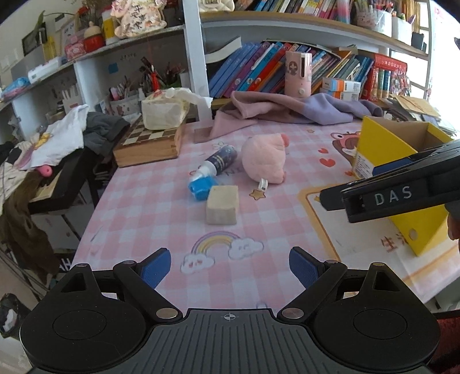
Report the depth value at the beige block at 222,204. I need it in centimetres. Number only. 28.9
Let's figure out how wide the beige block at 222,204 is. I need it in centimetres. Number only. 4.3
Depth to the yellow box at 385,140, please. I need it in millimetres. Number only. 261
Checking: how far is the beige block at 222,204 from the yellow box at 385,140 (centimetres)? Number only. 26.9
